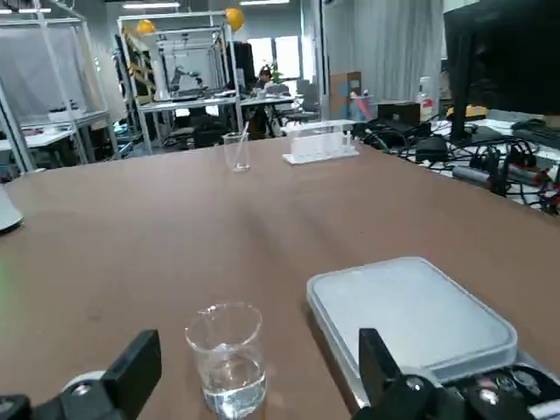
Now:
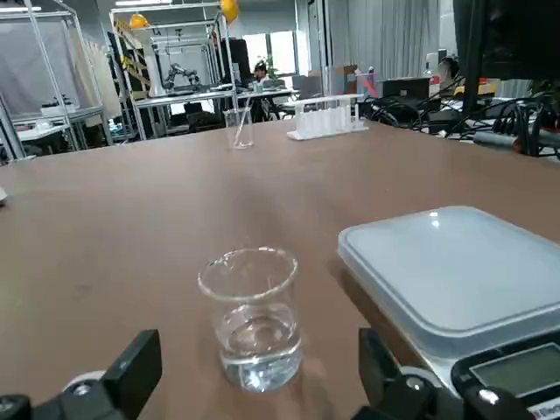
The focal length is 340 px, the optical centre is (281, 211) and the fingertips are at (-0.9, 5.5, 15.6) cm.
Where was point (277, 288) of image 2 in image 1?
[246, 341]
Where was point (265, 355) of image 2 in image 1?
[237, 389]
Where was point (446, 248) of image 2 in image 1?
[392, 301]
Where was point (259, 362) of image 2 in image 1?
[231, 395]
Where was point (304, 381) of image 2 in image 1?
[267, 409]
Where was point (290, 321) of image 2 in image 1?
[258, 361]
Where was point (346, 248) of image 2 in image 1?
[312, 295]
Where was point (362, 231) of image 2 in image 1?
[327, 280]
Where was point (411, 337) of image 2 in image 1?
[349, 380]
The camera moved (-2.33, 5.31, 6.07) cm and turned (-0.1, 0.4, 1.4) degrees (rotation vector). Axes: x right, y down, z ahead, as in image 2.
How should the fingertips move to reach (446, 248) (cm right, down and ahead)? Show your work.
Match in image 1: (392, 301)
Lens distortion: small
Corrected for the turn = (392, 301) rotated by (0.1, -0.4, -1.4) degrees = (391, 297)
Parallax in x = 391 - 446 = -55 px
Pixels from centre = 391 - 281 = 110 px
Depth = (focal length * move right - pixels from centre * move ahead) / parallax = (340 * (-2.33) - 110 * 6.07) / (-55) = (-792.2 - 667.7) / (-55) = -1459.9 / (-55) = 26.5 cm
Right of the camera = (x - centre x) * depth / focal length = (446 - 281) * 26.5 / 340 = 12.9 cm
Down from the camera = (y - centre y) * depth / focal length = (248 - 211) * 26.5 / 340 = 2.9 cm
From the fingertips = (right, down, depth) - fingertips = (12.9, 2.9, 26.5) - (-0.9, 5.5, 15.6) = (13.8, -2.6, 10.9) cm
Between the fingers? no
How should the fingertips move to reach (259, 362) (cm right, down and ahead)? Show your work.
Match in image 1: (231, 395)
Lens distortion: small
Corrected for the turn = (231, 395) rotated by (0.1, -0.4, -1.4) degrees = (233, 396)
Parallax in y = 396 - 362 = 34 px
Pixels from centre = 396 - 211 = 185 px
Depth = (focal length * move down - pixels from centre * move ahead) / parallax = (340 * 5.31 - 185 * 6.07) / 34 = (1805.4 - 1122.95) / 34 = 682.45 / 34 = 20.1 cm
Right of the camera = (x - centre x) * depth / focal length = (259 - 281) * 20.1 / 340 = -1.3 cm
Down from the camera = (y - centre y) * depth / focal length = (362 - 211) * 20.1 / 340 = 8.9 cm
From the fingertips = (right, down, depth) - fingertips = (-1.3, 8.9, 20.1) - (-0.9, 5.5, 15.6) = (-0.4, 3.4, 4.5) cm
Between the fingers? no
